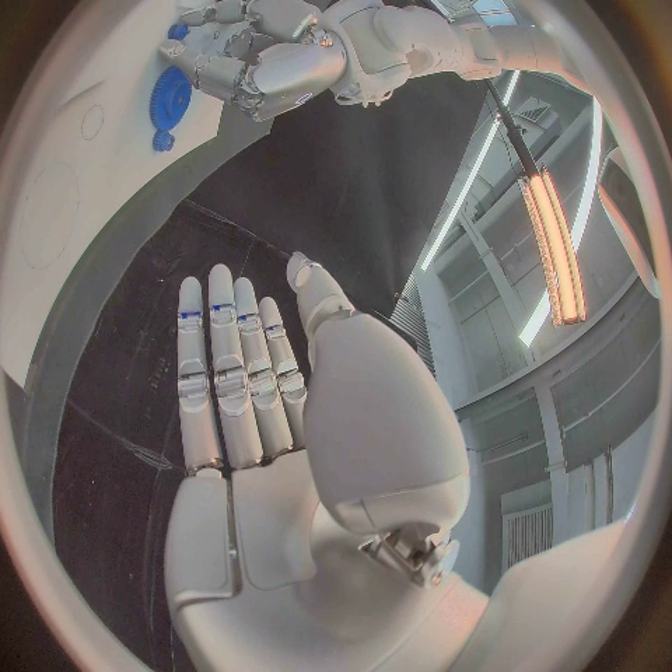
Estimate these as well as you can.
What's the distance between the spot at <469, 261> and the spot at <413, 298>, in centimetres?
Estimated: 147.3 centimetres.
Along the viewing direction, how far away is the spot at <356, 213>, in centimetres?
It's about 87.5 centimetres away.
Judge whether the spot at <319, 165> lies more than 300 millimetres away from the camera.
yes
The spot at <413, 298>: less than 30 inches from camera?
no
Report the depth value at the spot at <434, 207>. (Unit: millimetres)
About 892 millimetres from the camera.
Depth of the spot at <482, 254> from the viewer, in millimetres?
That's 1812 millimetres.
